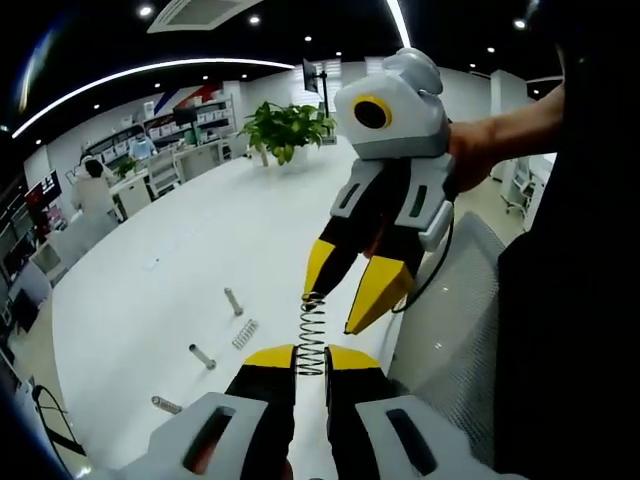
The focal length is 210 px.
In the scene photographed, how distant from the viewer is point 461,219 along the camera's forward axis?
0.897ft

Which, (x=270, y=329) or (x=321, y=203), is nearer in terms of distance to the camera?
(x=270, y=329)

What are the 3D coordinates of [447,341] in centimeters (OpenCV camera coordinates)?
(17.0, 11.8, 21.4)

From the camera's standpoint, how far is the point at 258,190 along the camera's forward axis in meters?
0.755

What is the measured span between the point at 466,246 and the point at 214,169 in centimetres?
135.4

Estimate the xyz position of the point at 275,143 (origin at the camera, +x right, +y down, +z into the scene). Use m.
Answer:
(-0.155, -0.414, 0.744)

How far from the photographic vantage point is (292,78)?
476.1cm

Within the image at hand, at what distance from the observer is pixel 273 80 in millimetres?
4969

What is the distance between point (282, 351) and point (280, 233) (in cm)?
42.6

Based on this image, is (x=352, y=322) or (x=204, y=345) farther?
(x=204, y=345)

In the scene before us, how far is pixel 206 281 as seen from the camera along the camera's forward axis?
1.279ft

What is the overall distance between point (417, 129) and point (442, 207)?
0.053 meters

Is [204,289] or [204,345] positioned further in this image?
[204,289]

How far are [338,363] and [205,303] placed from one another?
13.29 inches

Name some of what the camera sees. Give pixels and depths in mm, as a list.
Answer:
- leafy green potted plant (285, 127): 707 mm

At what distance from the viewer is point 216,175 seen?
1046 mm

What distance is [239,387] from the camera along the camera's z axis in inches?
2.44

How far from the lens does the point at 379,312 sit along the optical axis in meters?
0.111
